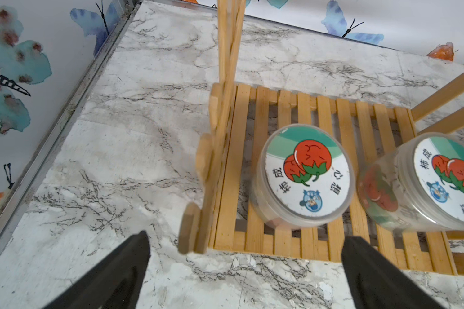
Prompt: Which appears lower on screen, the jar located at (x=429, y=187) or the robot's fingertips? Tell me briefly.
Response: In the photo, the robot's fingertips appear lower than the jar located at (x=429, y=187).

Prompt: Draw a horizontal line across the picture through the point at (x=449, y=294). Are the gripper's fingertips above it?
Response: Yes.

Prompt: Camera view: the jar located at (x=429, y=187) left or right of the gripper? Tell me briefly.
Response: From what I can see, right.

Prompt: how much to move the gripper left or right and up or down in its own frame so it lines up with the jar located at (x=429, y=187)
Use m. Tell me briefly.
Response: Shift 0.148 m right and 0.028 m down.

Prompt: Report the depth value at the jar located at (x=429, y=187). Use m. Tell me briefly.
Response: 0.168 m, roughly.

